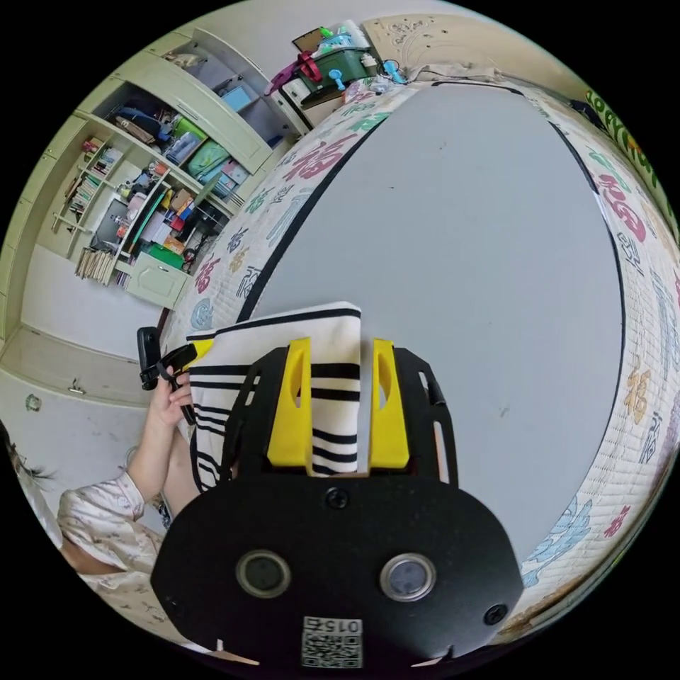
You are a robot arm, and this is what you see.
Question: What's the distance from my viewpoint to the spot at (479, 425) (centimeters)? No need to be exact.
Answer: Roughly 16 cm from the viewpoint.

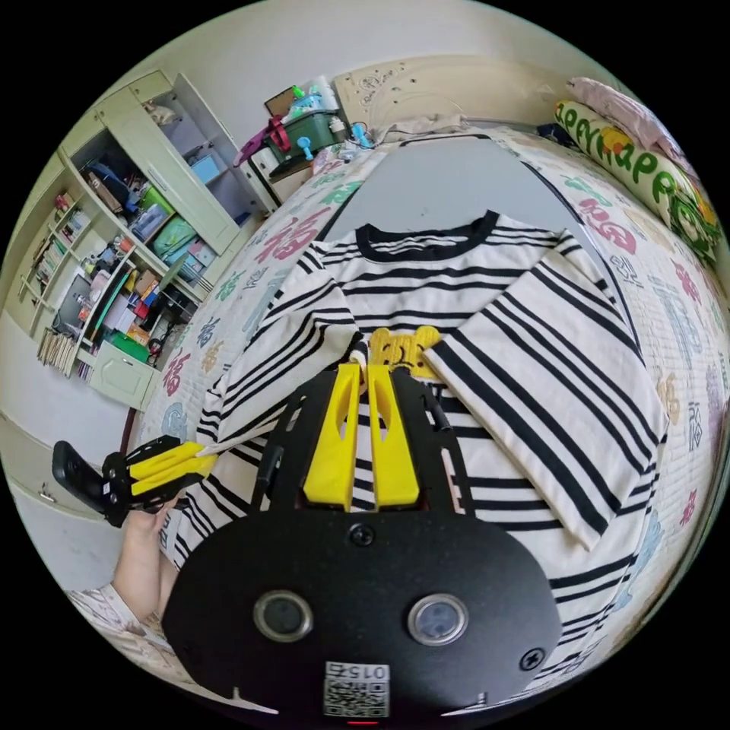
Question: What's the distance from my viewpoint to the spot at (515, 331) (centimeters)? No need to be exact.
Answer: Roughly 21 cm from the viewpoint.

